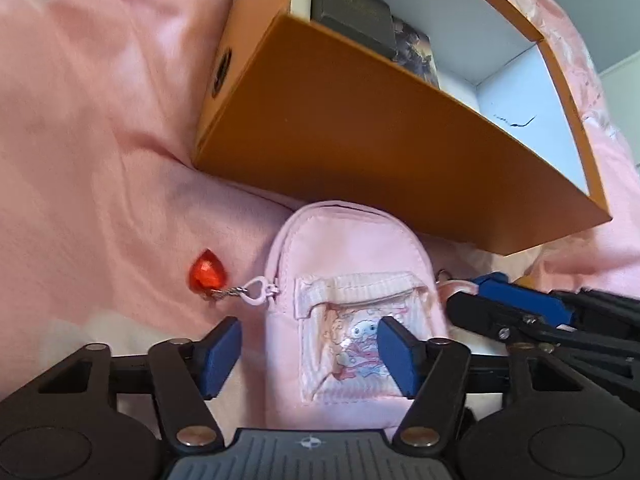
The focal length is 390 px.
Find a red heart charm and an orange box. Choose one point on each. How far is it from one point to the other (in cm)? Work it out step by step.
Red heart charm: pixel (207, 277), depth ≈ 16.3 cm
Orange box: pixel (487, 160), depth ≈ 16.2 cm
Difference across the image ≈ 13.8 cm
Depth difference = 16.3 − 16.2 = 0.1 cm
Total distance = √(difference across the image² + depth difference²) = √(13.8² + 0.1²) = 13.8 cm
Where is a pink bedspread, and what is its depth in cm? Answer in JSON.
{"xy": [60, 26], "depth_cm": 13.2}
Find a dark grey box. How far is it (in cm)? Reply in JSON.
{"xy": [349, 10], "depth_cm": 24.5}
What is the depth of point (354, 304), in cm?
15.3
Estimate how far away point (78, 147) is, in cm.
12.5
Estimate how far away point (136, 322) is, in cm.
14.0
